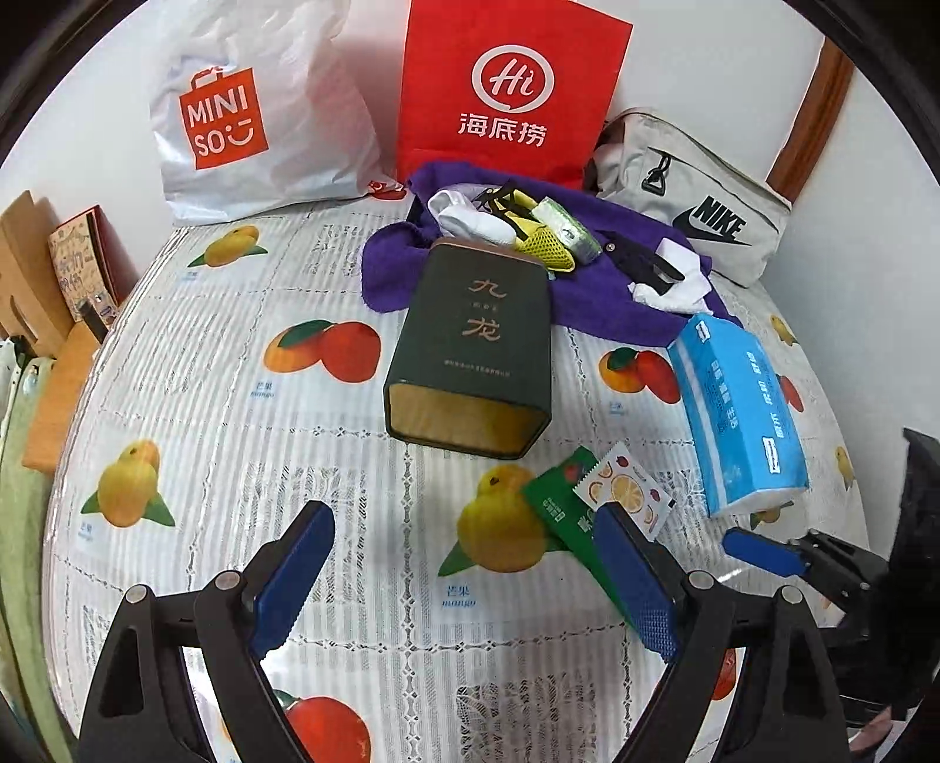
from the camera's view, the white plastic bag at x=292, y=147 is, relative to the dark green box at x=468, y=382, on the left.
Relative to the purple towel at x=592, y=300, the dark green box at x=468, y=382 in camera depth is closer.
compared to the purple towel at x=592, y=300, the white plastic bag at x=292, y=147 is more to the left in this shot.
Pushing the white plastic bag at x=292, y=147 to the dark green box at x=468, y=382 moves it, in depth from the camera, closer
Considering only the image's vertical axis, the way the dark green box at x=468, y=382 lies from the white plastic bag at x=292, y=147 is down.
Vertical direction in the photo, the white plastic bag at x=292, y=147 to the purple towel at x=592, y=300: down.
